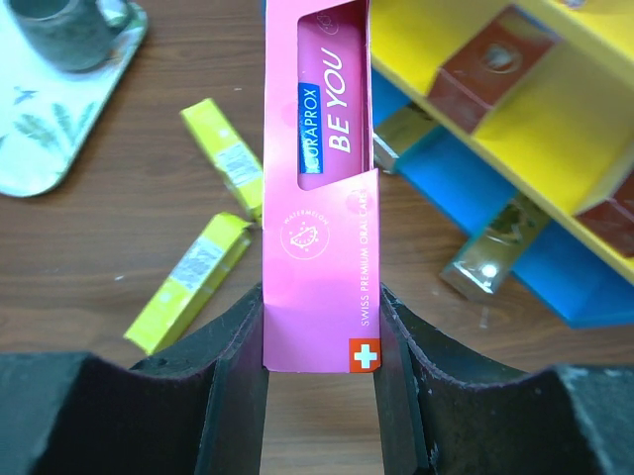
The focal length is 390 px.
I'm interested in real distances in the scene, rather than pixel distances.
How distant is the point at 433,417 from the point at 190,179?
468 millimetres

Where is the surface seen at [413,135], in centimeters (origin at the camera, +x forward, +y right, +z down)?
(44.4, 10.1, -12.4)

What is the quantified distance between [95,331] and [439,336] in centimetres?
44.2

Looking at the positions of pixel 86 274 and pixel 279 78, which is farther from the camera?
pixel 86 274

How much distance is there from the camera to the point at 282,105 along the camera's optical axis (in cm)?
12.9

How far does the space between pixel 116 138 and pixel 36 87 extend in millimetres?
131

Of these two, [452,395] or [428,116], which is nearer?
[452,395]

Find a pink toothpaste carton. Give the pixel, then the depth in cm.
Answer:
[322, 188], 12.5 cm

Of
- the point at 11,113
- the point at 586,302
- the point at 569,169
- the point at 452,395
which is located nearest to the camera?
the point at 452,395

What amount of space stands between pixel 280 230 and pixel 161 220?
386 millimetres

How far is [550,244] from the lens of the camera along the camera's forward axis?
1.503 feet

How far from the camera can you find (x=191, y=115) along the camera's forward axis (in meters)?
0.466

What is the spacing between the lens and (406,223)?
47.1 cm

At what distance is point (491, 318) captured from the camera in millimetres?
442

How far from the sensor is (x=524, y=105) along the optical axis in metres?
0.354

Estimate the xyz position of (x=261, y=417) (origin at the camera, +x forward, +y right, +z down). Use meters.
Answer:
(0.115, -0.019, 0.051)

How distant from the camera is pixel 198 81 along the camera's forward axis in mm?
520

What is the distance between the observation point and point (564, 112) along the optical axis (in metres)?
0.354
